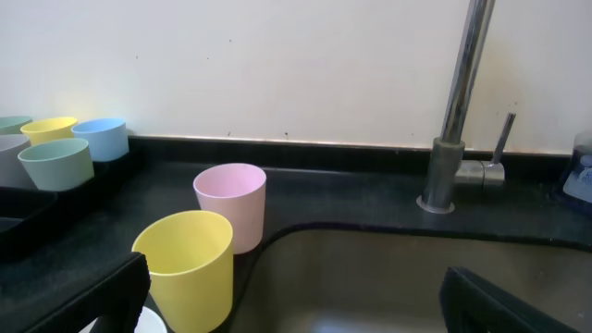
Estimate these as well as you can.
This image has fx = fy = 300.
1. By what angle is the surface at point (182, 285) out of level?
89°
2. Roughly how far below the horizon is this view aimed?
28°
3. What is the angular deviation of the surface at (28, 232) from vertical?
2°
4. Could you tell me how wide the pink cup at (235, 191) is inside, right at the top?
2.6 inches
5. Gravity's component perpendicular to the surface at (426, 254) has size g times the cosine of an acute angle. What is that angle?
78°
